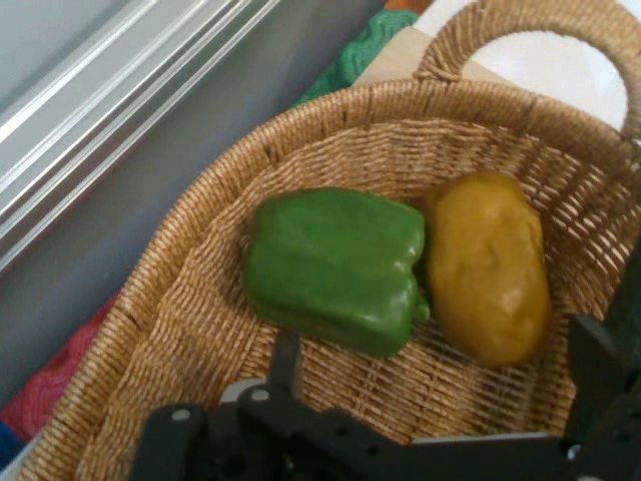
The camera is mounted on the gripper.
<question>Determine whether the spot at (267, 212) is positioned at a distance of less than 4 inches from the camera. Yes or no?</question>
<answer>no</answer>
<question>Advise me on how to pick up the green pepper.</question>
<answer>Grip it gently around its sides and lift it straight up, clear of the basket's rim.</answer>
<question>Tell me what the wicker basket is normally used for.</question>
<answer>Holding and carrying items</answer>
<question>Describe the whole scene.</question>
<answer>A woven wicker basket with a looped handle holds a green bell pepper and a yellow-brown potato-like object side by side. Dark gripper parts reach in from the bottom and right edges. Outside the basket are a grey surface with shiny metallic strips and some red and green fabric-like material.</answer>
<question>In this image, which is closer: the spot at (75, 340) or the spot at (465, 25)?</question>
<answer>The spot at (465, 25) is in front.</answer>
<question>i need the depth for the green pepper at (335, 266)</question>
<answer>The green pepper at (335, 266) sits about 10.0 inches away.</answer>
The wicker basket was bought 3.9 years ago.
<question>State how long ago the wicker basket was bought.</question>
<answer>3.9 years ago</answer>
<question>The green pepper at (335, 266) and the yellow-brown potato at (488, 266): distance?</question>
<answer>It comes to 2.7 inches.</answer>
